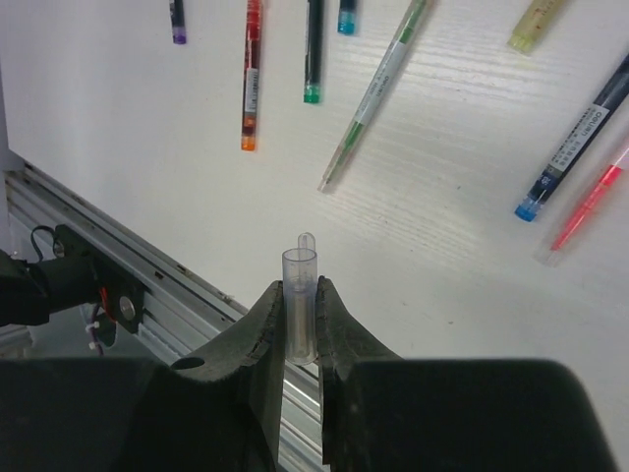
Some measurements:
<question>Is the point at (129,37) farther from the camera than the point at (71,146)?</question>
<answer>no</answer>
<question>Is the point at (557,130) farther from the camera than the point at (460,297)?</question>
<answer>no</answer>
<question>Is the point at (240,211) farther from the camera than the point at (419,353)?</question>
<answer>yes</answer>
<question>Camera-to-point at (7,116) range? Give it in meters. Leave out the unit.</question>
<answer>0.578</answer>
<question>Determine the distance from the point at (71,146) to the point at (129,37). Give it in meters. Leave out the unit.</question>
<answer>0.188</answer>
